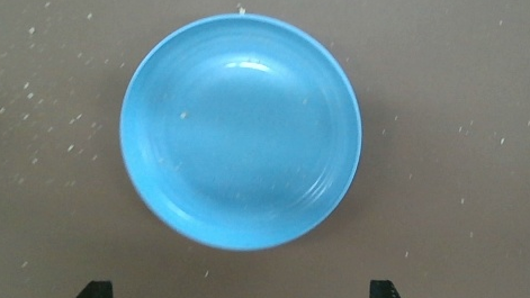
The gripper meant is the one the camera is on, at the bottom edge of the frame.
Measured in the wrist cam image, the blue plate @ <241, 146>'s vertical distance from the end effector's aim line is 2.5 centimetres up.
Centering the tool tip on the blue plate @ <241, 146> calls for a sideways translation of 1.6 centimetres to the left.
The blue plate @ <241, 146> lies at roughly 37.9 centimetres from the camera.
